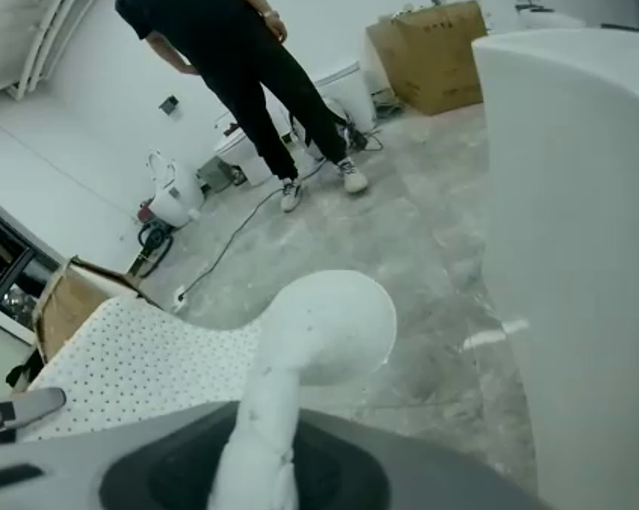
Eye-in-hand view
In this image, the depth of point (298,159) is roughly 187 centimetres.
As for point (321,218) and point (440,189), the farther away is point (321,218).
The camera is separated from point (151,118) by 191 centimetres.
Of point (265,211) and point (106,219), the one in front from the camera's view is point (265,211).
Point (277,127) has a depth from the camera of 213 centimetres.
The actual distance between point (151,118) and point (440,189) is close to 272 centimetres.
